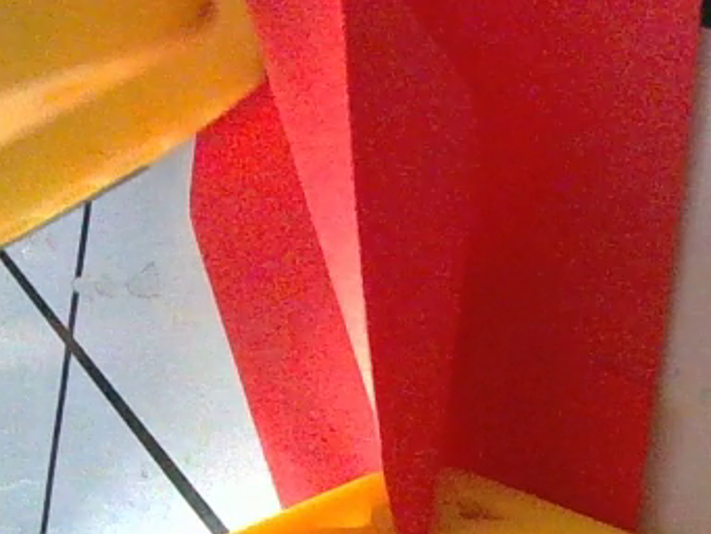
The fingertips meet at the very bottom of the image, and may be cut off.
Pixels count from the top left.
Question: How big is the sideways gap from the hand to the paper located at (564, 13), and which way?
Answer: 1.6 cm right

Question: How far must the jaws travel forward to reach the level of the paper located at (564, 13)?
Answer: 1.9 cm

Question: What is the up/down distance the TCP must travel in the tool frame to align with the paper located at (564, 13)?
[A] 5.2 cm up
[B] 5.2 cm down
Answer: [A] 5.2 cm up

